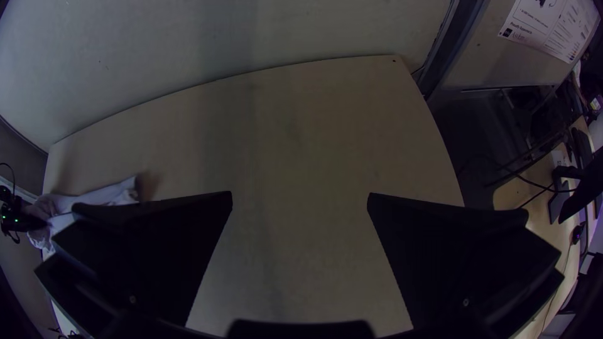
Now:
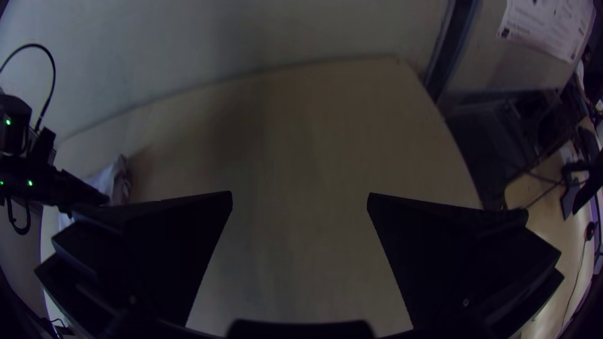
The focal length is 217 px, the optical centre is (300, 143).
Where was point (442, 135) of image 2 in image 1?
[435, 145]
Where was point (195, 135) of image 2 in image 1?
[184, 142]
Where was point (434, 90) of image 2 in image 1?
[428, 86]
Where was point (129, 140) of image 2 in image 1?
[119, 147]
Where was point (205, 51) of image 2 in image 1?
[190, 51]
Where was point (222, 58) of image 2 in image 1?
[209, 58]
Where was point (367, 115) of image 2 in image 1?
[360, 123]
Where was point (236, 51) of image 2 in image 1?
[223, 50]
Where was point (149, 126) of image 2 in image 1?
[137, 131]
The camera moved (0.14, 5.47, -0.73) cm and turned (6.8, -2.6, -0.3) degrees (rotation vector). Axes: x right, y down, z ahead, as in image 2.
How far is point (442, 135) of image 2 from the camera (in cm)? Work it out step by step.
Same point in image 1: (435, 145)
Lens distortion: too large to triangulate
Depth ~ 31.5 cm
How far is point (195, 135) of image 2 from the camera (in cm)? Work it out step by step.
Same point in image 1: (184, 142)
Lens distortion: too large to triangulate
Depth ~ 36.2 cm
